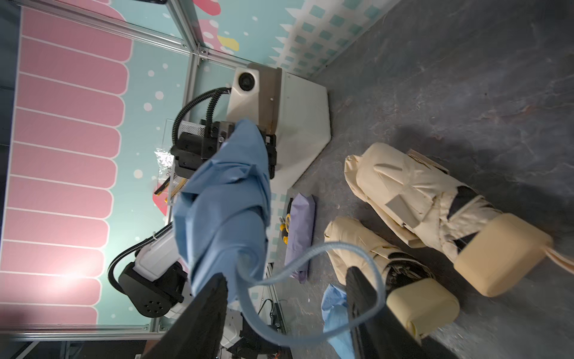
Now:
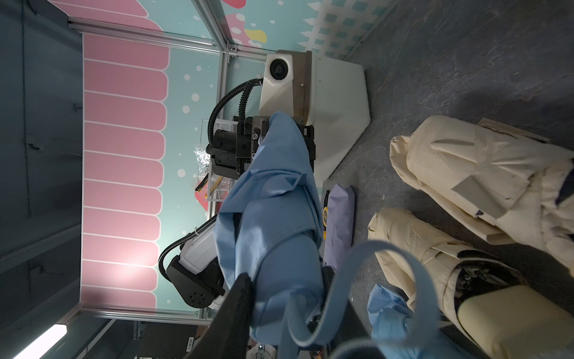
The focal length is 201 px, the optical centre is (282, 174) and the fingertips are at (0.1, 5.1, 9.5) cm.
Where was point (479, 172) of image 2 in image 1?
[404, 192]
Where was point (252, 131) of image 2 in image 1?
[219, 134]
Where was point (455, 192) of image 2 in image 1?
[387, 207]
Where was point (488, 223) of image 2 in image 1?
[410, 231]
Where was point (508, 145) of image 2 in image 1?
[423, 173]
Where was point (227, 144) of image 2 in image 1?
[193, 146]
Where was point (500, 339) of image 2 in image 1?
[411, 318]
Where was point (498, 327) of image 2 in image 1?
[410, 310]
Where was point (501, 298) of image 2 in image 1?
[415, 288]
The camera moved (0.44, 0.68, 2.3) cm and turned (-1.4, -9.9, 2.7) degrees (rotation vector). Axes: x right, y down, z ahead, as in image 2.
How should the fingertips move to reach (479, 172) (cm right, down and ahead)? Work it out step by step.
Same point in image 1: (404, 192)
Lens distortion: small
Without the rotation = (404, 192) rotated by (1.4, 9.9, -2.7) degrees = (458, 182)
Shift in x = 458 − 479 = -21 px
Pixels from centre = 458 − 282 = 176 px
Depth = (focal length × move right − pixels from centre × move ahead) / shift = (201 × 0.44 − 176 × 2.3) / (-21) = (88.44 − 404.8) / (-21) = -316.36 / (-21) = 15.1 cm
Right of the camera = (x − centre x) × depth / focal length = (479 − 282) × 15.1 / 201 = 14.8 cm
Down from the camera = (y − centre y) × depth / focal length = (172 − 174) × 15.1 / 201 = -0.2 cm
From the fingertips = (right, down, depth) − fingertips = (14.8, -0.2, 15.1) − (0.1, 5.1, 9.5) = (14.7, -5.3, 5.6) cm
If I closed now, would that point be between the fingertips? no
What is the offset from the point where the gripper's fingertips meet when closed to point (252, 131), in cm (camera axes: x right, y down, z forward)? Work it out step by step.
Same point in image 1: (219, 134)
Lens distortion: small
Without the rotation = (219, 134) rotated by (1.4, 9.9, -2.7) degrees = (253, 133)
Shift in y = 133 − 131 = 2 px, too small to triangulate
Estimated depth ≈ 25.1 cm
Right of the camera ≈ -3.7 cm
Down from the camera ≈ -5.0 cm
From the fingertips = (right, down, depth) − fingertips = (-3.7, -5.0, 25.1) − (0.1, 5.1, 9.5) = (-3.8, -10.1, 15.6) cm
If I closed now, would that point be between the fingertips? no
